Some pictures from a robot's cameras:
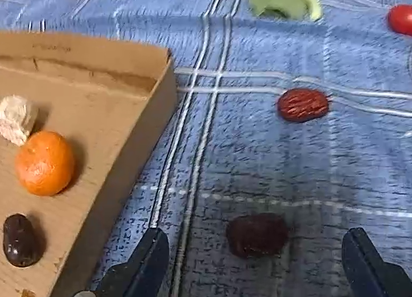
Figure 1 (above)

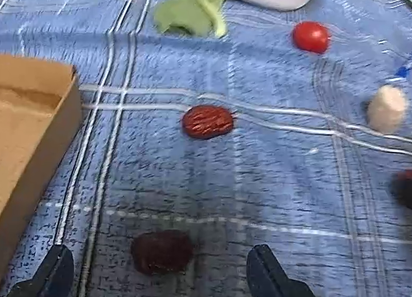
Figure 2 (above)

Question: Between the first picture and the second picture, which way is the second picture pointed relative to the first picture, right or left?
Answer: right

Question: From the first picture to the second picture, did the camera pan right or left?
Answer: right

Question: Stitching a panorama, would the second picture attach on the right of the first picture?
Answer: yes

